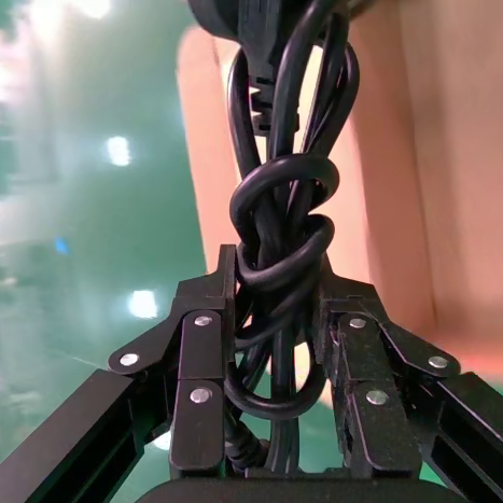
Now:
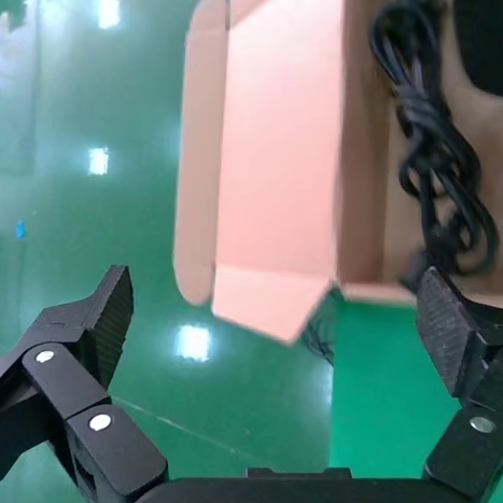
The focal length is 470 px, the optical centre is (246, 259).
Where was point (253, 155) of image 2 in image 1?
hidden
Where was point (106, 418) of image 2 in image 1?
on the gripper
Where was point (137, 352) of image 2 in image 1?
hidden
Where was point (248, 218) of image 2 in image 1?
hidden
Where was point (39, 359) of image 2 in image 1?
on the gripper
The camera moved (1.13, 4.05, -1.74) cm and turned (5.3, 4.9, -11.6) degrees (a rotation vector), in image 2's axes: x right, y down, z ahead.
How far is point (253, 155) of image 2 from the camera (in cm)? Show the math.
Match in image 1: hidden, so can't triangulate
Depth ≈ 38.2 cm
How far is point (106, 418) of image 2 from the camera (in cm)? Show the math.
Match in image 1: it moves with the camera, so can't triangulate
Depth ≈ 8.9 cm
